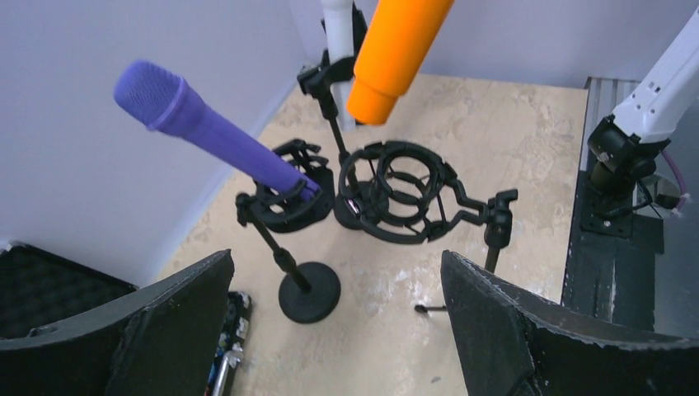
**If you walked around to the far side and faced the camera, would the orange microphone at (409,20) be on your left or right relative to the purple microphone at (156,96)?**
left

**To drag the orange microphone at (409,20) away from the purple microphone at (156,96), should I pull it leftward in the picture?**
no

